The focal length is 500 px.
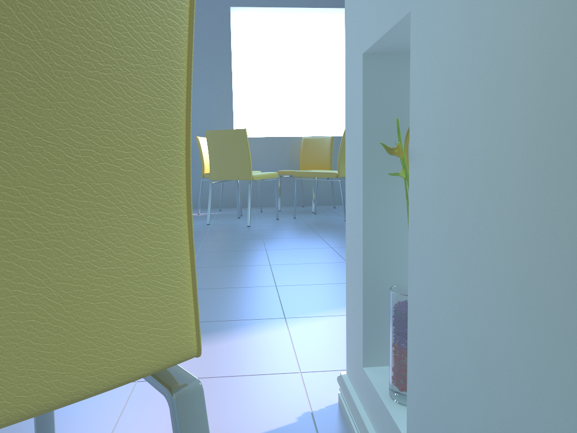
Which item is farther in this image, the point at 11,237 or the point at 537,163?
the point at 537,163

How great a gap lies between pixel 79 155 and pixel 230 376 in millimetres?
906

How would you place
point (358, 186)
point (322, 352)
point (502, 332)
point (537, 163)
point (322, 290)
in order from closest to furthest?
point (537, 163)
point (502, 332)
point (358, 186)
point (322, 352)
point (322, 290)

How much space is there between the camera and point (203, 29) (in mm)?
4896

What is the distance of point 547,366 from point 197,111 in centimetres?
491

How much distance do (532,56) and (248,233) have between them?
300cm

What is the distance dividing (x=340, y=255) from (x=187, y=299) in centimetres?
216

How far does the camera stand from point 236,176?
363 cm

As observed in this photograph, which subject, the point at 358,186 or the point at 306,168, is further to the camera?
the point at 306,168

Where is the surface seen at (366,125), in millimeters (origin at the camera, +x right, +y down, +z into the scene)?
(120, -140, 766)

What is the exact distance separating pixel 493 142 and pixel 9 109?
31 centimetres

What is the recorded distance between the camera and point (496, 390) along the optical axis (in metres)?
0.38

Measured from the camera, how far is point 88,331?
0.27 m

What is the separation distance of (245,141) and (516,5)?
10.7 ft

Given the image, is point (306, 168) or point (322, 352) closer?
point (322, 352)

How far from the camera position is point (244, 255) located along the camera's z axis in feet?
8.21

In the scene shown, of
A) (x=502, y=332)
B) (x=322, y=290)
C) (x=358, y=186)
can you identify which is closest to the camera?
(x=502, y=332)

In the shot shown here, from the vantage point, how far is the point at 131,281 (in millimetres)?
292

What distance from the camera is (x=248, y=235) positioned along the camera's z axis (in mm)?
3152

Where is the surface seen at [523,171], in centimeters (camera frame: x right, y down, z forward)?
(16, -3, 33)

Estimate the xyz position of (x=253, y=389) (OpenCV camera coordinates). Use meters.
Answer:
(-0.07, 0.35, 1.02)

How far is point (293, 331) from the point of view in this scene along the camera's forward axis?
1363mm

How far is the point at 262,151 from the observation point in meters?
5.08
